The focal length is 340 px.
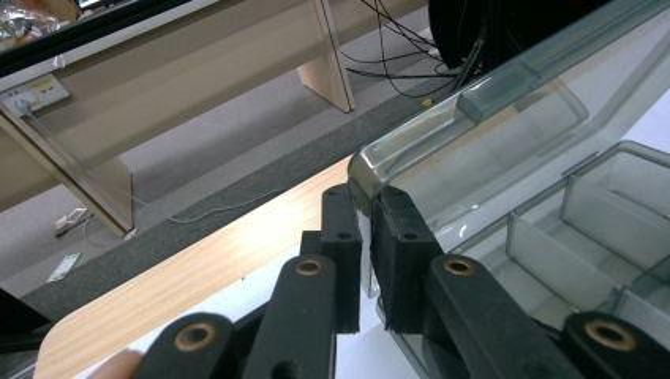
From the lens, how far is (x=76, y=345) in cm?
30.3

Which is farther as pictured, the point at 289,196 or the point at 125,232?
the point at 125,232

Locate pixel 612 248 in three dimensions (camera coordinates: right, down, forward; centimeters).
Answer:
(16.9, 3.6, 20.5)

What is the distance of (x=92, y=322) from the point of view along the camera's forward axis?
0.319 metres

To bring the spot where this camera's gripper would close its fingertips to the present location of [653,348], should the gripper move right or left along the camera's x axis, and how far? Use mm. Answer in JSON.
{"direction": "right", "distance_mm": 37}

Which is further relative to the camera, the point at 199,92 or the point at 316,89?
the point at 316,89

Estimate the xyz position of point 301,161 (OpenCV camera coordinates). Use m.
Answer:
(-0.147, -0.126, 1.568)

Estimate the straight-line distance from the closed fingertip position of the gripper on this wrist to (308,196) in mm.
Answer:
255

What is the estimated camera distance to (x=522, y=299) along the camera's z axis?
205mm

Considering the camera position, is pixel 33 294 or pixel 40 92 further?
pixel 33 294

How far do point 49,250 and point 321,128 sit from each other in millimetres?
1408

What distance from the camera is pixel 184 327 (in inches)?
2.27

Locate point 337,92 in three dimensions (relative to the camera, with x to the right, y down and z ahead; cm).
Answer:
(2.1, -49.3, 173.9)

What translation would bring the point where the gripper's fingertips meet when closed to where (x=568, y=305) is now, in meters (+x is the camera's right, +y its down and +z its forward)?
(0.124, 0.060, 0.082)

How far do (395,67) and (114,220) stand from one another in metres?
1.646

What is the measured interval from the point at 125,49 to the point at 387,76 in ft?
4.228

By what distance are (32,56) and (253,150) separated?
3.497 feet

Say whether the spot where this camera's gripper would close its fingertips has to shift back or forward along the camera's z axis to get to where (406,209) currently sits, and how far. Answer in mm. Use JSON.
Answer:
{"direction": "back", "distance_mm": 21}

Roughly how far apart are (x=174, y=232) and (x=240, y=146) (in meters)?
0.604

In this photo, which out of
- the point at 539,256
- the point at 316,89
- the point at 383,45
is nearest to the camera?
the point at 539,256

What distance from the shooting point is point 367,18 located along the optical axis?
1.537 metres

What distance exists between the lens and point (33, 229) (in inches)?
70.03

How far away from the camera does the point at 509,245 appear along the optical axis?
0.712ft

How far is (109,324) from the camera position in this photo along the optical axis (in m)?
0.310

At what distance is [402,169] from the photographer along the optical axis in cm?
10.5

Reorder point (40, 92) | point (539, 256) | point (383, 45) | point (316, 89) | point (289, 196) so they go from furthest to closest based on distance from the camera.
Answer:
point (383, 45) → point (316, 89) → point (40, 92) → point (289, 196) → point (539, 256)

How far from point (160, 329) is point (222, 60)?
1.326 m
